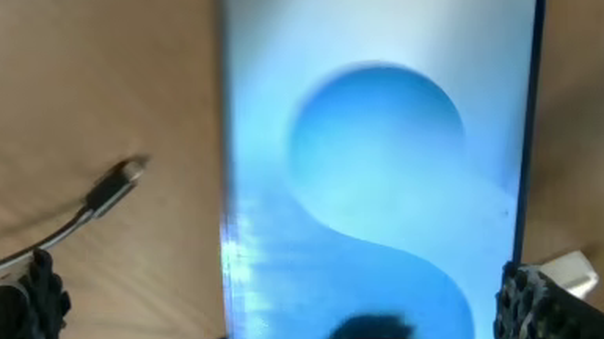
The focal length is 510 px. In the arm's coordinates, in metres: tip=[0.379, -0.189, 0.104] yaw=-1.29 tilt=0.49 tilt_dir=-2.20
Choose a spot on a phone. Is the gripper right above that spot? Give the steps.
Phone: pixel (382, 32)
Going straight down, the gripper lands at: (231, 151)
Error right in the image ~ 0.035 m
Error up in the image ~ 0.024 m
Image right, in the arm's axes = (cos(yaw), sin(yaw)) = (cos(-1.29), sin(-1.29)) = (0.277, -0.961)
Image up, in the arm's axes = (-sin(yaw), cos(yaw)) = (0.961, 0.277)
Move = error right * image right + error up * image up = 0.035 * (0.277, -0.961) + 0.024 * (0.961, 0.277) = (0.033, -0.027) m
New position = tip + move = (0.379, -0.189) + (0.033, -0.027) = (0.412, -0.216) m
Length of the move = sqrt(0.033**2 + (-0.027)**2) = 0.043 m
Lined up (within 0.02 m)? 0.043 >= 0.02, so no
